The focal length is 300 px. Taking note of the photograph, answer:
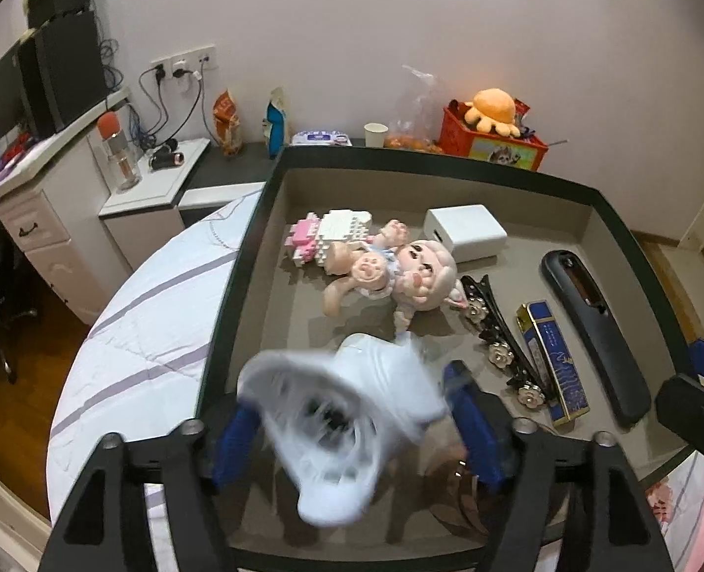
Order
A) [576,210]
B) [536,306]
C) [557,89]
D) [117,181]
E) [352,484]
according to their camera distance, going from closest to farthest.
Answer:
[352,484], [536,306], [576,210], [117,181], [557,89]

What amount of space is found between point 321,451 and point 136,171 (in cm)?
102.4

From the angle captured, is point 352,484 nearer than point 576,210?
Yes

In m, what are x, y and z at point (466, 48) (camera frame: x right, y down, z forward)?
(0.374, -0.778, 0.713)

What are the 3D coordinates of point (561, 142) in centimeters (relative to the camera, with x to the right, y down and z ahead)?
(87.7, -60.2, 94.8)

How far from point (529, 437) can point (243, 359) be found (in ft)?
0.394

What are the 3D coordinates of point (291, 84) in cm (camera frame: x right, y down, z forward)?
(-19.6, -65.4, 81.5)

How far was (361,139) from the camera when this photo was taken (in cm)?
97.7

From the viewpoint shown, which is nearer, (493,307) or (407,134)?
(493,307)

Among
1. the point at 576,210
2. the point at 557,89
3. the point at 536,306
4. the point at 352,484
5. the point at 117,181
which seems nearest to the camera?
the point at 352,484

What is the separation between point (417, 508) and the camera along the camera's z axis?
4.45 inches

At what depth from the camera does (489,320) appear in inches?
6.52

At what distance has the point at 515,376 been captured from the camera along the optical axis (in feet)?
0.473

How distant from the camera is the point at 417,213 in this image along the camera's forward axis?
233 mm

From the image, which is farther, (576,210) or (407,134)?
(407,134)

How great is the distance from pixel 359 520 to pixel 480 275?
0.172 m

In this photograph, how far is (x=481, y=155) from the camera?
2.705 feet

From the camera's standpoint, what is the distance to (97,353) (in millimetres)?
150

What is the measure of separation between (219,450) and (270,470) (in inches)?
2.87

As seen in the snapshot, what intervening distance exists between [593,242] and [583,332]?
10.5 centimetres

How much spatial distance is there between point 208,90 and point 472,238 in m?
1.027

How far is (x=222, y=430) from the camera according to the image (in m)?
0.073

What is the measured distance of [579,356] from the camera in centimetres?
16.2
